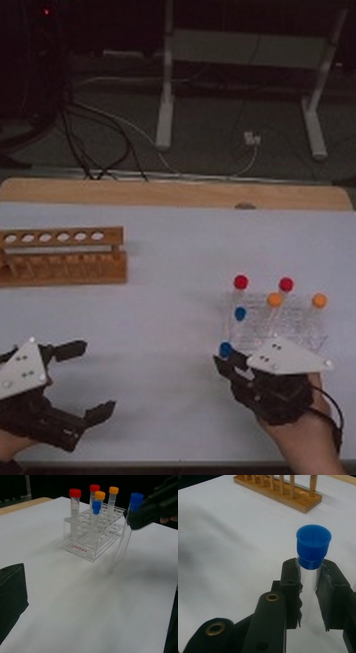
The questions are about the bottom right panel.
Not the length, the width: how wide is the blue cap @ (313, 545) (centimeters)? Approx. 1.2 cm
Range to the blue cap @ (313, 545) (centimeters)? Approx. 6.1 cm
